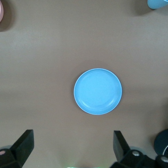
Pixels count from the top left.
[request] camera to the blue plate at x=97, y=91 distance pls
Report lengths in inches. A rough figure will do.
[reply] 23 in or so.
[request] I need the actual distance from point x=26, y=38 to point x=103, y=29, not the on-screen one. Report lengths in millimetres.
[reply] Best guess: 316 mm.
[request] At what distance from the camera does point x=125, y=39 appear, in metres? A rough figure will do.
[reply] Around 0.54 m.
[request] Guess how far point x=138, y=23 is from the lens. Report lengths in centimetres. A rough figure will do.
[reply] That's 53 cm.
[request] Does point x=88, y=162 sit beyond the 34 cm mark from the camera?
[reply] yep
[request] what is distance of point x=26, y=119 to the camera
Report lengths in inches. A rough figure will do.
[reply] The camera is 24 in from point x=26, y=119.
